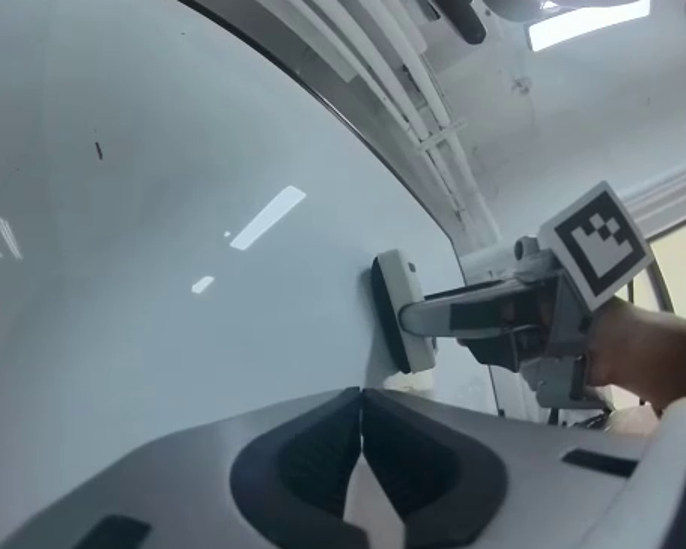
Question: Give me the depth of the eraser at (391, 312). Use cm. Leave out the unit.
Answer: 19.6

Question: Is point (270, 379) in front of point (434, 364), as seen from the camera? Reply YES or NO.
Answer: YES

Question: Work out how far point (209, 209) is from the camera's viewpoint. Use cm. Leave out the unit.
Answer: 11.7

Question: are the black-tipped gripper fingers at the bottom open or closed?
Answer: closed at the tips

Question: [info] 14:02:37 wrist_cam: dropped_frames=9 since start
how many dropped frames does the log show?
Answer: 9 frames

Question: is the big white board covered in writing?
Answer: no, it's mostly blank

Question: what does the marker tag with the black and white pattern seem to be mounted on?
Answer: it seems to be mounted on a grey plastic or metal hand-held device.

